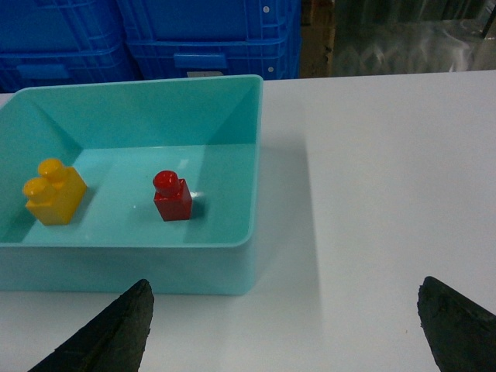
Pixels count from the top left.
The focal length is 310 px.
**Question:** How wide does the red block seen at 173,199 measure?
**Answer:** 3.8 cm

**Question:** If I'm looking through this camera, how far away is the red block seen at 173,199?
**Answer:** 32.9 cm

